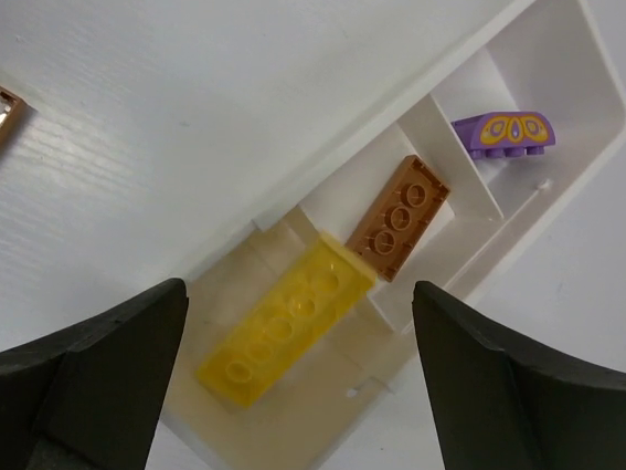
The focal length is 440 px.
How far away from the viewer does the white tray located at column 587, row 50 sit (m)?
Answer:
The white tray located at column 587, row 50 sits about 0.226m away.
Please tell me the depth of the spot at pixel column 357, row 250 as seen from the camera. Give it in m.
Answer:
That's 0.231m.
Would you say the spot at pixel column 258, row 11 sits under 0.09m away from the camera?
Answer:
Nope
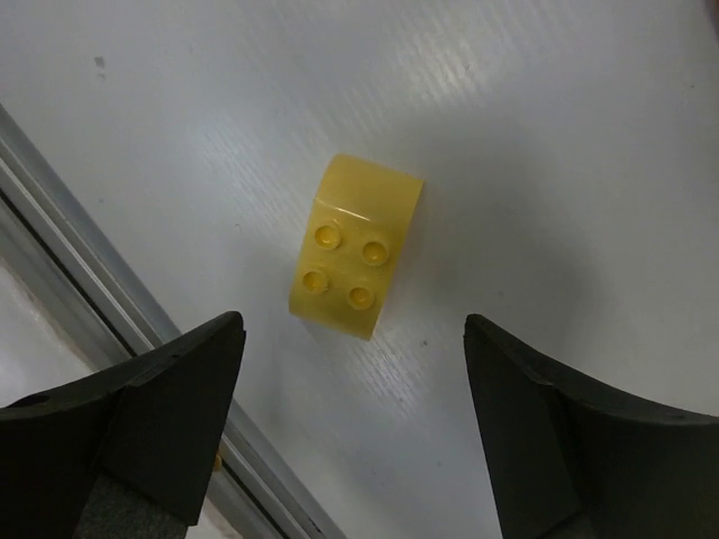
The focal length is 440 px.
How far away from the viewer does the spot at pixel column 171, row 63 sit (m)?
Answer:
The spot at pixel column 171, row 63 sits about 0.154m away.
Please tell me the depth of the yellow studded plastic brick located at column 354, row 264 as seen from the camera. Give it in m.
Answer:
That's 0.142m.
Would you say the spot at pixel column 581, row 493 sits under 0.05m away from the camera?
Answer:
Nope
